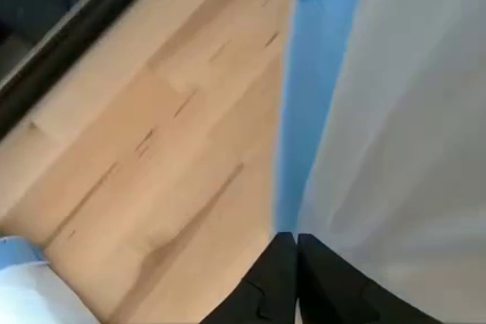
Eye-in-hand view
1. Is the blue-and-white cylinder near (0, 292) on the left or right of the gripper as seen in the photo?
Left.
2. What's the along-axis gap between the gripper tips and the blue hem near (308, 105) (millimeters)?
The blue hem near (308, 105): 201mm.
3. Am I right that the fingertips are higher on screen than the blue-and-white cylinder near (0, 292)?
Yes.
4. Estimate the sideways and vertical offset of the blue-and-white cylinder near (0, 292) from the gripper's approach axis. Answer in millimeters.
Move the gripper 190mm left and 96mm down.
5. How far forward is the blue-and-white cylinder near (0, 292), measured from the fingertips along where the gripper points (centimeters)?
About 11.2cm.
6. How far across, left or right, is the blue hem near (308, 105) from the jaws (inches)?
Looks like 0.9in right.
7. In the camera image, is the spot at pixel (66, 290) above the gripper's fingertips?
No.
